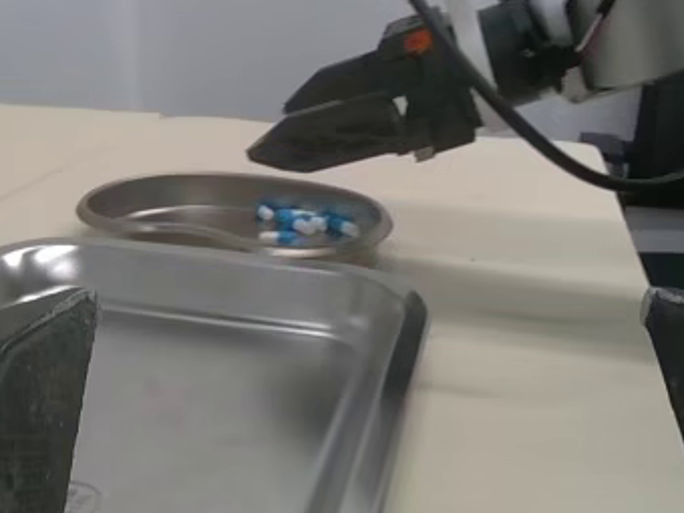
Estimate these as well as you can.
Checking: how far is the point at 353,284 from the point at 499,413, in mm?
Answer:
94 millimeters
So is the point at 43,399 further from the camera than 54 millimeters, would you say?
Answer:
yep
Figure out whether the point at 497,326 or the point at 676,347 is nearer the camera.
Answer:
the point at 676,347
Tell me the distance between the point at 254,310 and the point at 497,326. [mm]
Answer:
110 millimeters
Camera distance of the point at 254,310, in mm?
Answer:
364 millimeters
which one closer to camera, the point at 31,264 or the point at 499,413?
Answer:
the point at 499,413
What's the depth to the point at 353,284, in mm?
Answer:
361 millimeters
